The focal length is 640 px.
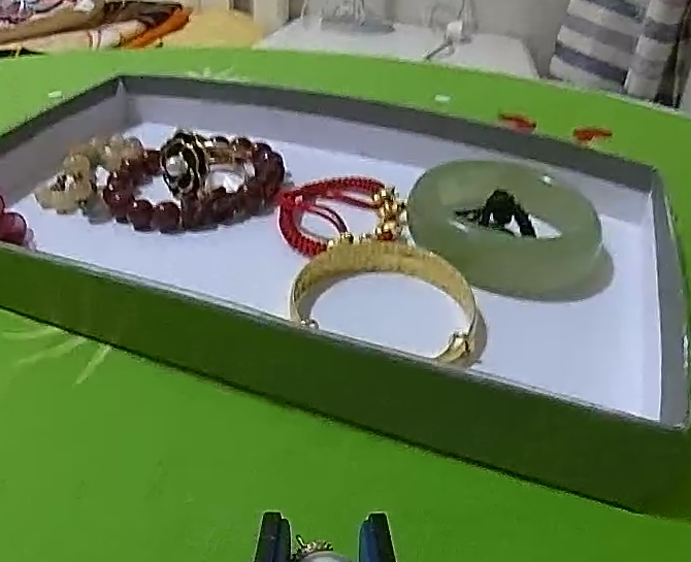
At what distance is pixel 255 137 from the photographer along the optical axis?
33.2 centimetres

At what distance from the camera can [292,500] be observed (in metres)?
0.153

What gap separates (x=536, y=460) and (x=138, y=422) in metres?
0.110

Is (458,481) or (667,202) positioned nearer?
(458,481)

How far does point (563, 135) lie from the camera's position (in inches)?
14.83

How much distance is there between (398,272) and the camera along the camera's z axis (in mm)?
231

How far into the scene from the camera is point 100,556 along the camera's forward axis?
0.135 meters

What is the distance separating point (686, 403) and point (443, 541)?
2.78 inches

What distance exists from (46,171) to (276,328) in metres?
0.203

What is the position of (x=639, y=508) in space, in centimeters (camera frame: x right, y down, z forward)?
(8.2, 5.9, 15.3)

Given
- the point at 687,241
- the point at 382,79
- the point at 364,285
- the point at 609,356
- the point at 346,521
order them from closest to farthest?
the point at 346,521 → the point at 609,356 → the point at 364,285 → the point at 687,241 → the point at 382,79

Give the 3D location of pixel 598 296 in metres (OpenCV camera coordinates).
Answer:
(0.096, 0.004, 0.230)

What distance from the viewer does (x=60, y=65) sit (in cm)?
49.4

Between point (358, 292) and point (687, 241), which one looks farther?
point (687, 241)

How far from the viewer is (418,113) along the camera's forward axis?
0.298 meters

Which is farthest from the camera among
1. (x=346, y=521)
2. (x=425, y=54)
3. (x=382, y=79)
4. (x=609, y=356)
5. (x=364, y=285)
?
(x=425, y=54)

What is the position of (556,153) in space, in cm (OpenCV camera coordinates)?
(9.7, -6.1, 28.0)

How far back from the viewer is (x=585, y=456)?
0.148m

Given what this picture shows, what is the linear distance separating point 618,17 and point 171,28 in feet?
2.832

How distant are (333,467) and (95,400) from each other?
75 mm

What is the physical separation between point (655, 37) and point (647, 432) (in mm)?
868

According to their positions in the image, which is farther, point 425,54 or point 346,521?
point 425,54

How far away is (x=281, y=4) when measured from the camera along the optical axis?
1.355m
